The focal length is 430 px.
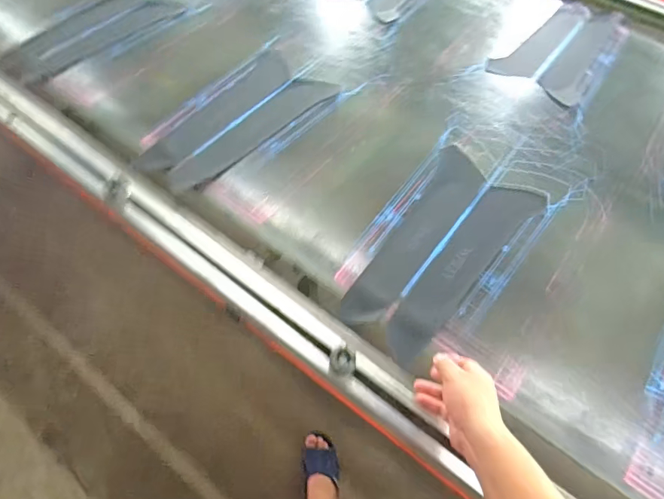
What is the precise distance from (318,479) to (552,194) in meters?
0.944

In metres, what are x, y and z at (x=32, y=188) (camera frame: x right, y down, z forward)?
(-1.192, -0.241, 1.725)

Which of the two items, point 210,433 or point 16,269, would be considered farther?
point 16,269

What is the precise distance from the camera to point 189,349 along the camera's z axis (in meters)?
1.402

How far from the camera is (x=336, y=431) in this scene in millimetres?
1234

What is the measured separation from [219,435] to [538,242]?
1.046 metres

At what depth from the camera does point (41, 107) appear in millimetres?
944

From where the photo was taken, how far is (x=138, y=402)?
1350 mm

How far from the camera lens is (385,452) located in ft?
3.876

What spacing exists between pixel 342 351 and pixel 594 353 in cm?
39.6

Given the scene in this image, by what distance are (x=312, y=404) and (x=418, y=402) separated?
75.5 centimetres

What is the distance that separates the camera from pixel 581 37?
110.3 centimetres

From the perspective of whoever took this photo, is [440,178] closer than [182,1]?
Yes

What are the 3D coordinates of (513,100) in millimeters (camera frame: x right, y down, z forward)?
(413, -338, 984)

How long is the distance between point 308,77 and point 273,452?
1.014 metres

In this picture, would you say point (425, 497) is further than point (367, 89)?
Yes

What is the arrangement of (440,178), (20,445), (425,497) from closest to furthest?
(440,178), (425,497), (20,445)

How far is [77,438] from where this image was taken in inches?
50.61

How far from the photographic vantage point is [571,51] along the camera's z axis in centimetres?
107.1

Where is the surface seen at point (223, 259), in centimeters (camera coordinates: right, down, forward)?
(-17.9, 1.7, 71.4)

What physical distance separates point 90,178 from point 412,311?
0.616 metres

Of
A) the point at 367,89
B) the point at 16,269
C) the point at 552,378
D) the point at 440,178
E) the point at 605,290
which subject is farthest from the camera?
the point at 16,269

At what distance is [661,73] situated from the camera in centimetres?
103.6
